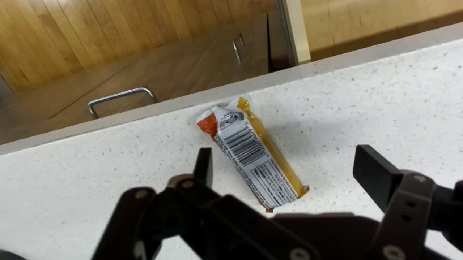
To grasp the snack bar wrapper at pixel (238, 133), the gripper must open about four centimetres.
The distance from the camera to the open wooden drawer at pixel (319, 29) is thirty-four centimetres.
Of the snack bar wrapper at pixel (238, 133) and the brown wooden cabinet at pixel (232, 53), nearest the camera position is the snack bar wrapper.
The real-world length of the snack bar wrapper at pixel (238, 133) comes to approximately eleven centimetres.
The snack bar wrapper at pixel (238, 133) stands three centimetres high.
